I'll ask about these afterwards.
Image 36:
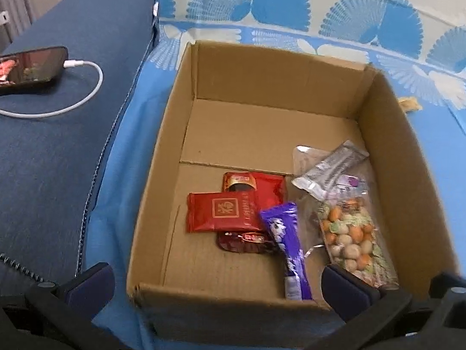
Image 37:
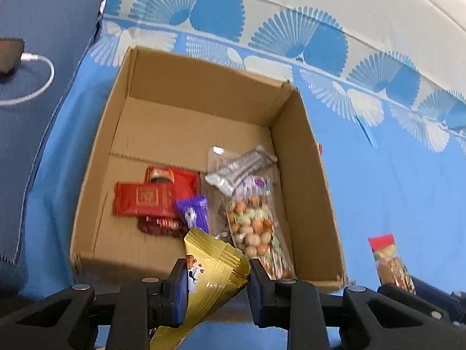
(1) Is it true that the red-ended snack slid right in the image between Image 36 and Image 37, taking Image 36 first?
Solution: no
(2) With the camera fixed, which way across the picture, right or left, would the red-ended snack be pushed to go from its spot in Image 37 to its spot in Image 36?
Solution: right
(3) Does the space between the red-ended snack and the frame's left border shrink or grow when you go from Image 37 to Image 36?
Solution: grow
